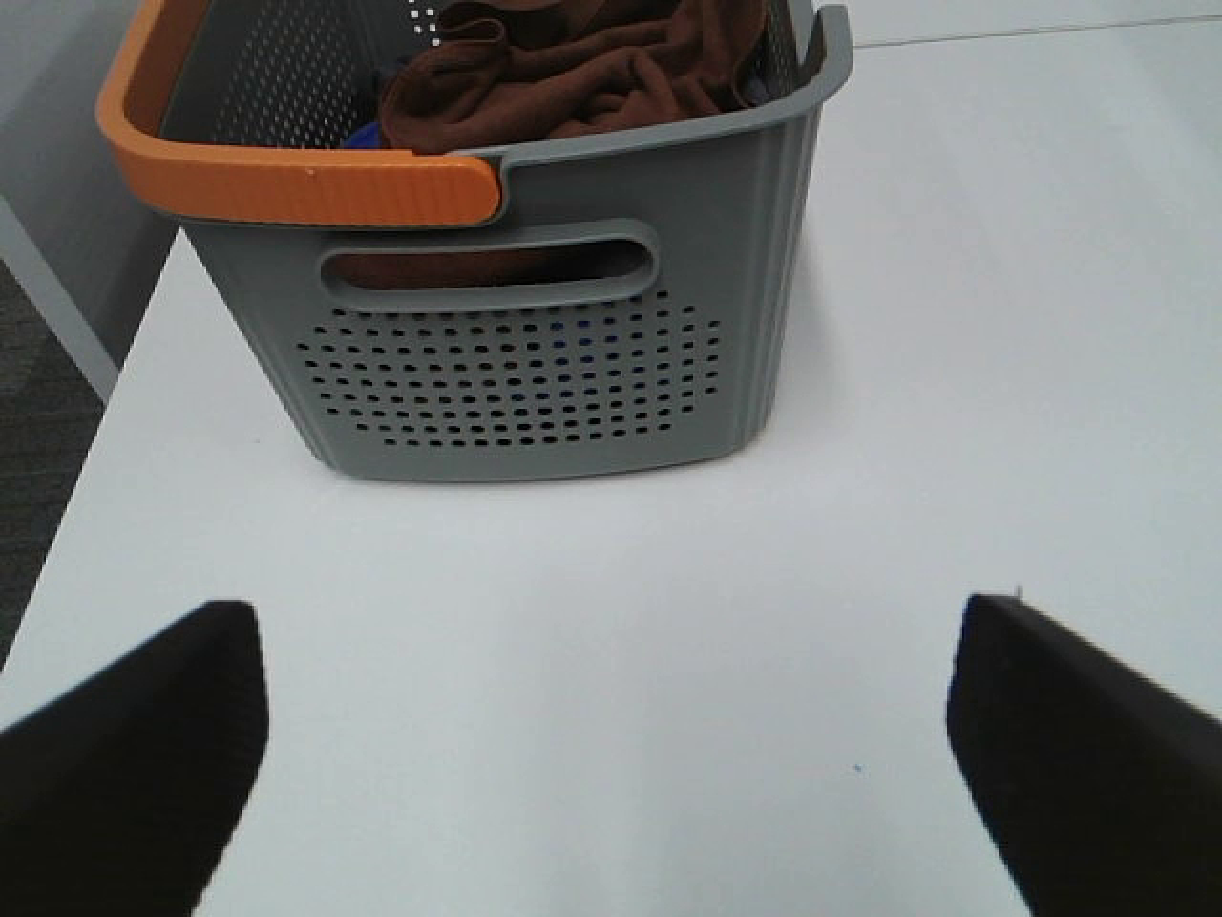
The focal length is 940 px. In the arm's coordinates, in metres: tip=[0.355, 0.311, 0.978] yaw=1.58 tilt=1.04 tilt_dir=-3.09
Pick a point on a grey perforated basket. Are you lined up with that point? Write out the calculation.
Grey perforated basket: pixel (556, 373)
Going straight down, the gripper lands: below the image
Gap right in the image ≈ -0.029 m
Gap up in the image ≈ 0.204 m
Image right, in the arm's axes = (cos(yaw), sin(yaw)) = (cos(1.58), sin(1.58)) = (-0.009, 1.000)
Image up, in the arm's axes = (-sin(yaw), cos(yaw)) = (-1.000, -0.009)
Move = gap right * image right + gap up * image up = -0.029 * (-0.009, 1.000) + 0.204 * (-1.000, -0.009) = (-0.204, -0.031) m
Target = tip + move = (0.355, 0.311) + (-0.204, -0.031) = (0.151, 0.280) m
Length of the move = sqrt((-0.204)^2 + (-0.031)^2) = 0.206 m
Lined up (within 0.02 m)? 0.206 >= 0.02, so no
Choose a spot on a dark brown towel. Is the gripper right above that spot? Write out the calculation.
Dark brown towel: pixel (575, 73)
Going straight down, the gripper lands: below the image
Gap right in the image ≈ -0.022 m
Gap up in the image ≈ 0.361 m
Image right, in the arm's axes = (cos(yaw), sin(yaw)) = (cos(1.58), sin(1.58)) = (-0.009, 1.000)
Image up, in the arm's axes = (-sin(yaw), cos(yaw)) = (-1.000, -0.009)
Move = gap right * image right + gap up * image up = -0.022 * (-0.009, 1.000) + 0.361 * (-1.000, -0.009) = (-0.361, -0.025) m
Target = tip + move = (0.355, 0.311) + (-0.361, -0.025) = (-0.006, 0.286) m
Length of the move = sqrt((-0.361)^2 + (-0.025)^2) = 0.362 m
Lined up (within 0.02 m)? 0.362 >= 0.02, so no
